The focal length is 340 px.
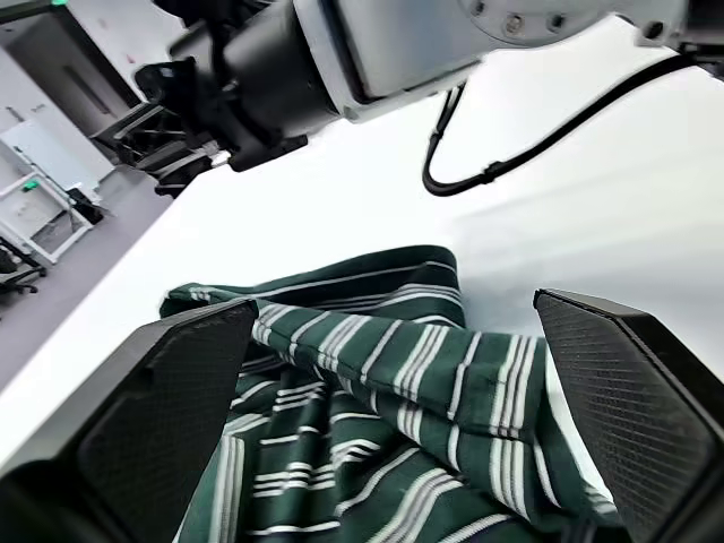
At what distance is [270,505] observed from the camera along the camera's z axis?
0.534ft

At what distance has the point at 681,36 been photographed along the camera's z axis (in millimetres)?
105

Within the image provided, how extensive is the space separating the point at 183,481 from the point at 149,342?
0.027 meters

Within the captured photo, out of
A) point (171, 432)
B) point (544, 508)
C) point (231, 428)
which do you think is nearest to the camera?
point (171, 432)

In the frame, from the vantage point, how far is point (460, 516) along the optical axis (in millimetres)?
132

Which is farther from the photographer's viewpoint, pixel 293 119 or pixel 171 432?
pixel 293 119

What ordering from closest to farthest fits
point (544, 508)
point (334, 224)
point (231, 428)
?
point (544, 508)
point (231, 428)
point (334, 224)

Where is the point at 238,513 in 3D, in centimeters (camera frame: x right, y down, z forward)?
(-6.5, 10.5, 16.2)

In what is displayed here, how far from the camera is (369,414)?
17.4 centimetres

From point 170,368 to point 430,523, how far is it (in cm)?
11.9

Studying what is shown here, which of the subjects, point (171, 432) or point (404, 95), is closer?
point (171, 432)

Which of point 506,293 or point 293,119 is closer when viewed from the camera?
point 293,119

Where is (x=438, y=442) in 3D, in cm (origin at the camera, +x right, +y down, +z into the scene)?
(2.7, 6.5, 14.8)

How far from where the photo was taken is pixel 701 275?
0.174 metres

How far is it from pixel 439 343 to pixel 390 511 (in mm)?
75

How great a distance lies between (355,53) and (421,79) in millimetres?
27

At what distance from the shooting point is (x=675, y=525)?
0.052m

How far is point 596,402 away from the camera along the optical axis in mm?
73

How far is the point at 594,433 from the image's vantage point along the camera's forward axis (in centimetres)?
7.4

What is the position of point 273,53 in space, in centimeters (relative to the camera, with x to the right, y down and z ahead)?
(-4.0, -9.4, 13.6)

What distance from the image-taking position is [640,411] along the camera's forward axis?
0.061 metres

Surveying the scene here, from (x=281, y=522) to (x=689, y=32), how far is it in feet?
0.786

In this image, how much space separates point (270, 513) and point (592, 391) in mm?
152
